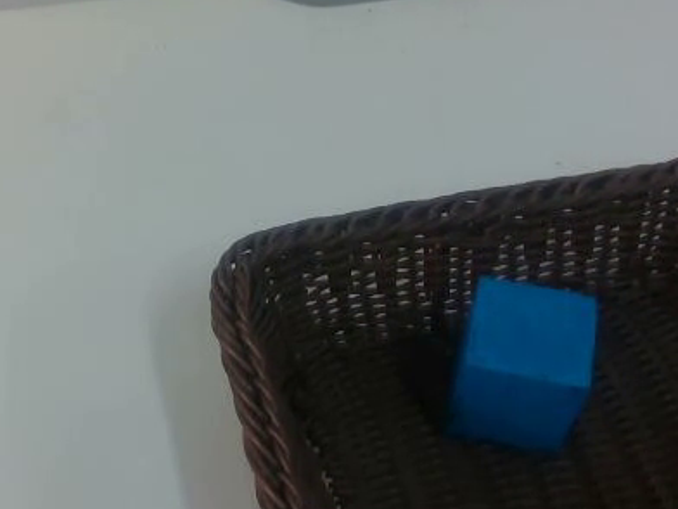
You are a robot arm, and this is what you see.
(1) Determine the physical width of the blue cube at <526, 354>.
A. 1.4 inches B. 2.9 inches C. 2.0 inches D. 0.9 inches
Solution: C. 2.0 inches
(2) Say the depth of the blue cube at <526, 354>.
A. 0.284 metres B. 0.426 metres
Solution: B. 0.426 metres
